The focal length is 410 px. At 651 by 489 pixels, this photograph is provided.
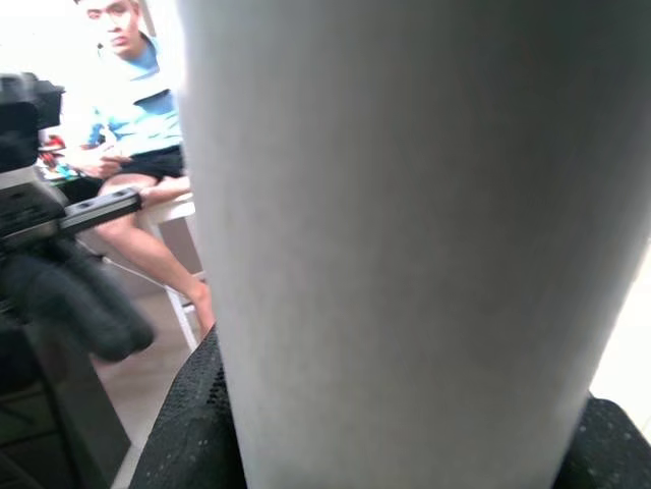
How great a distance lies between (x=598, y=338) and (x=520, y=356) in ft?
0.042

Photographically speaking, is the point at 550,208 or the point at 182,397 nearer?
the point at 550,208

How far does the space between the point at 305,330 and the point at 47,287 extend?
6.61 inches

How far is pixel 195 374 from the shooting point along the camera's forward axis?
6.8 centimetres

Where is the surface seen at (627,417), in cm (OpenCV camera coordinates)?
(4.7, 2.7, 6.4)

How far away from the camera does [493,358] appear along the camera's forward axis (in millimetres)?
49

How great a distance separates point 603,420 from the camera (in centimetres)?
6.4

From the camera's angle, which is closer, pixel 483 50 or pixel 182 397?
pixel 483 50

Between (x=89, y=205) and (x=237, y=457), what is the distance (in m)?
0.191

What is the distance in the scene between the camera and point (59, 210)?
7.62 inches

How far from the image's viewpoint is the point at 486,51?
36 millimetres

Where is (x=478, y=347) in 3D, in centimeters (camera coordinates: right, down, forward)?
(1.8, 1.3, 4.8)

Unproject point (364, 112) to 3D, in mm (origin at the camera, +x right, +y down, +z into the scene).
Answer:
(4, -12, 39)

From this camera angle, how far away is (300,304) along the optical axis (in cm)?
4.8

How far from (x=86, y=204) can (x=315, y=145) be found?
212 millimetres

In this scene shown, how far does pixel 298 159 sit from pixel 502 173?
0.020 metres

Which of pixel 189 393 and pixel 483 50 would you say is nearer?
pixel 483 50

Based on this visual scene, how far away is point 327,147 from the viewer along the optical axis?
4.0 cm

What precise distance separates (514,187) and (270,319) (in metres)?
0.031

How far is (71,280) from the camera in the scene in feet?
0.570

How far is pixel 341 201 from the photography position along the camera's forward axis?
42 millimetres
